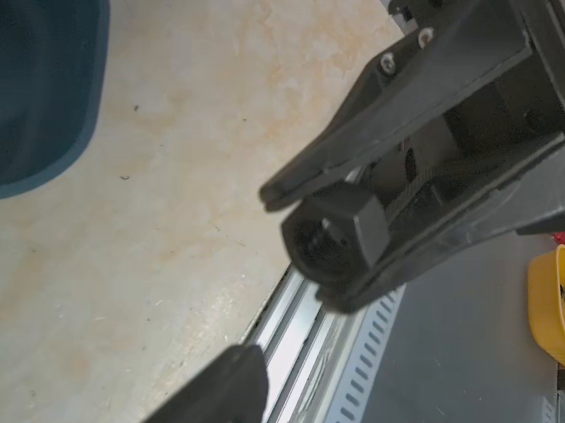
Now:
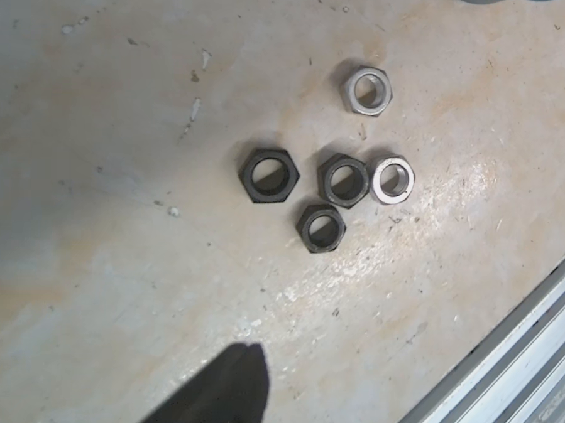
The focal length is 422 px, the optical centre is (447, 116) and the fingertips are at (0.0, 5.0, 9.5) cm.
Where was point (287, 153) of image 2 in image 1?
out of view
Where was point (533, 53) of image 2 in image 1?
[99, 215]
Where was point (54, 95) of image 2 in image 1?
out of view
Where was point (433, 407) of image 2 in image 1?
out of view
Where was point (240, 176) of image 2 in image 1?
out of view
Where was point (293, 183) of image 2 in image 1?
out of view
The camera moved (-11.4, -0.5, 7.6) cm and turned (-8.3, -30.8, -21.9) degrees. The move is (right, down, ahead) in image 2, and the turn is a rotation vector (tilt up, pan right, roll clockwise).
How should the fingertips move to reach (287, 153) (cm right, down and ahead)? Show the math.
In image 1: out of view, so can't triangulate
Depth: about 19.6 cm
Right of the camera = (x - centre x) * depth / focal length = (287 - 447) * 19.6 / 422 = -7.4 cm
Down from the camera = (y - centre y) * depth / focal length = (153 - 116) * 19.6 / 422 = 1.7 cm
Offset = (right, down, depth) - fingertips = (-7.4, 1.7, 19.6) - (0.0, 5.0, 9.5) = (-7.4, -3.3, 10.1) cm
Would closing now pinch that exact spot? no
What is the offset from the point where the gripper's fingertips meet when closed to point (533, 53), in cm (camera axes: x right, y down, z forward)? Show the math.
In image 1: (99, 215)
Lens distortion: small
Without the rotation = (99, 215) rotated by (8.3, 30.8, 21.9) degrees = (381, 70)
Parallax in x = 381 - 533 = -152 px
Pixels from centre = 381 - 447 = -66 px
Depth = (focal length * move right - pixels from centre * move ahead) / parallax = (422 * (-11.4) - (-66) * 7.6) / (-152) = (-4810.8 - (-501.6)) / (-152) = -4309.2 / (-152) = 28.3 cm
Right of the camera: about 5.8 cm
Down from the camera: about -4.0 cm
Offset = (right, down, depth) - fingertips = (5.8, -4.0, 28.3) - (0.0, 5.0, 9.5) = (5.8, -9.0, 18.8) cm
Would closing now pinch that exact spot? no
